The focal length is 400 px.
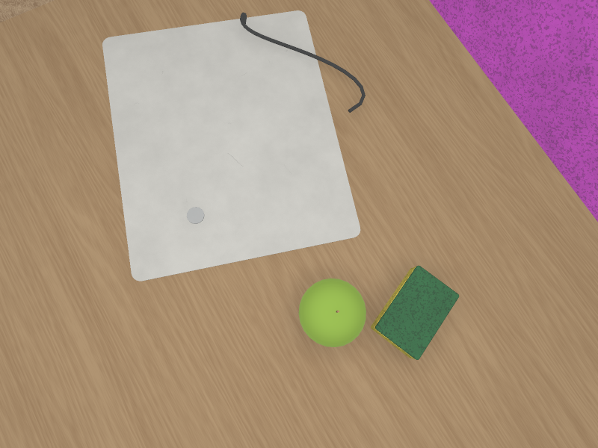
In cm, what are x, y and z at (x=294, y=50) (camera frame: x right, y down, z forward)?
(-0.6, -26.9, 62.6)

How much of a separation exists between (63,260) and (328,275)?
35.3 cm

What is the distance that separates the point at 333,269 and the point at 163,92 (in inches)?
14.19

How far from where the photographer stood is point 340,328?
466mm

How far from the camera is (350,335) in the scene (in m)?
0.473

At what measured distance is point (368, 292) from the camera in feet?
1.806

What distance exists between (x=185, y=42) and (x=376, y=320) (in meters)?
0.498

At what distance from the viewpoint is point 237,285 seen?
54.2cm

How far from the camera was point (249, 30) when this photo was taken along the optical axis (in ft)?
2.058

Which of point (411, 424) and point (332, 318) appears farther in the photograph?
point (411, 424)

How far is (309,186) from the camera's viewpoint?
57.9 centimetres

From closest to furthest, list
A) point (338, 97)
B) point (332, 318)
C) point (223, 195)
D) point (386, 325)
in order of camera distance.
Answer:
point (332, 318), point (386, 325), point (223, 195), point (338, 97)

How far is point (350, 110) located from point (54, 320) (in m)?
0.496

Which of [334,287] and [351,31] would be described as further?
[351,31]

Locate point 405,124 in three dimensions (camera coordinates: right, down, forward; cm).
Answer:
(16.1, -15.1, 61.3)

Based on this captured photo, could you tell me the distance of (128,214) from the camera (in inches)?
21.82

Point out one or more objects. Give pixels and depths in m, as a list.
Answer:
- sponge (415, 312): 0.517 m
- coin (195, 215): 0.558 m

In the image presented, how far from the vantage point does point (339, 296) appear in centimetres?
47.3
